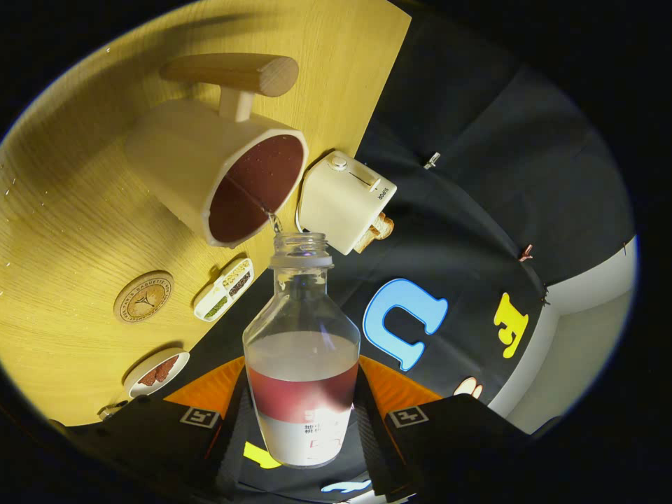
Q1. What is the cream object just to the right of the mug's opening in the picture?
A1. It is a small toaster with a piece of toast sticking out.

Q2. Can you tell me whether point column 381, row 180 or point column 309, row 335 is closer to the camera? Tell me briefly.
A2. Point column 309, row 335 is closest.

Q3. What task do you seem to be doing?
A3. Pouring from a bottle into a mug.

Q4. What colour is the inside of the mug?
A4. The inside of the mug is dark red.

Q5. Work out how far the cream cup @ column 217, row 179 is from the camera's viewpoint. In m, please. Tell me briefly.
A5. Maybe 0.080 meters.

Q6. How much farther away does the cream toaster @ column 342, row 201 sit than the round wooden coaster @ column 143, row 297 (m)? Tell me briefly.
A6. Roughly 0.242 meters.

